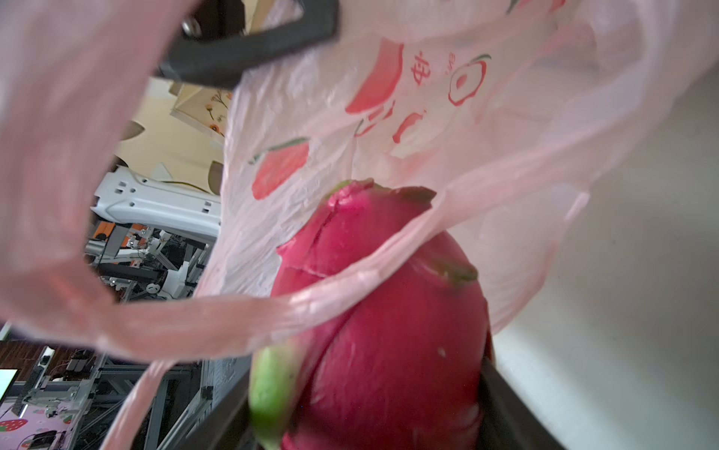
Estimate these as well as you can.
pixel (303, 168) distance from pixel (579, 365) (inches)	9.9
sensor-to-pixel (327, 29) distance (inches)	4.2
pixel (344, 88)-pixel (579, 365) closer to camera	pixel (344, 88)
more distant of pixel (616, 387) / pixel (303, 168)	pixel (616, 387)
